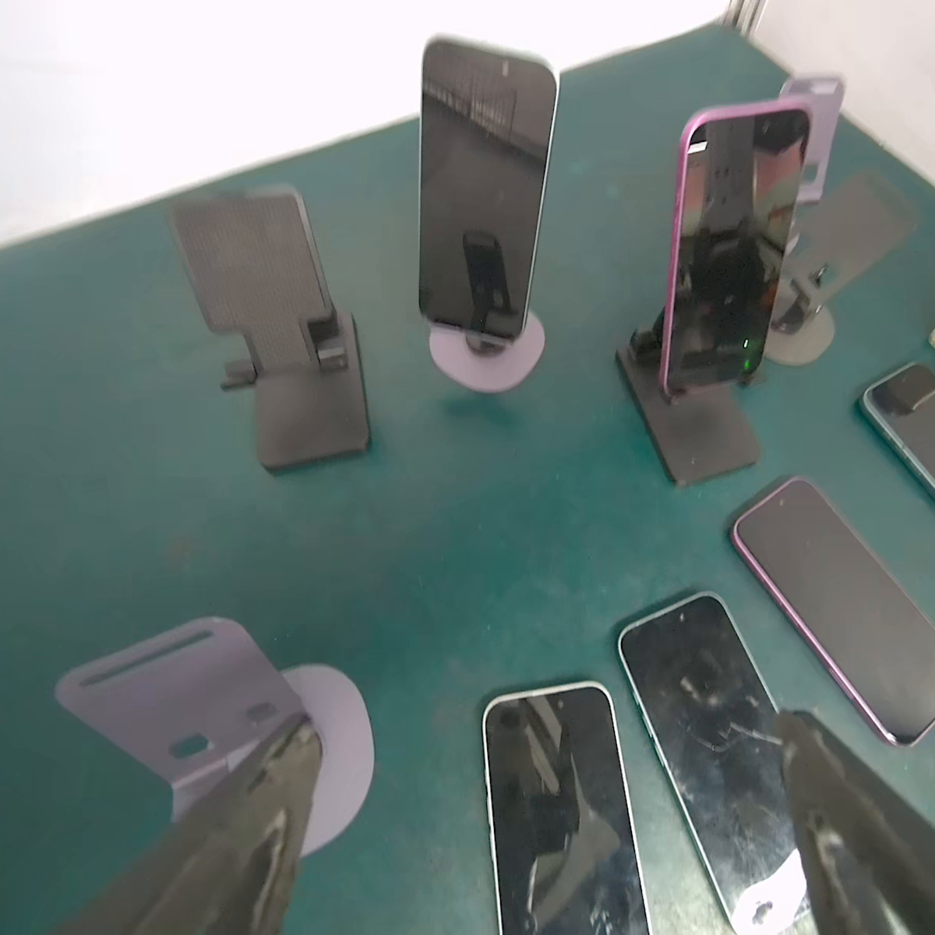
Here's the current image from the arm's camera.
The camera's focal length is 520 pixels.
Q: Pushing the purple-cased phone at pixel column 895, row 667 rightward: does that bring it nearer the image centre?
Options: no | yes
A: no
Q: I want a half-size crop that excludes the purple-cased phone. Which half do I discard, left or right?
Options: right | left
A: right
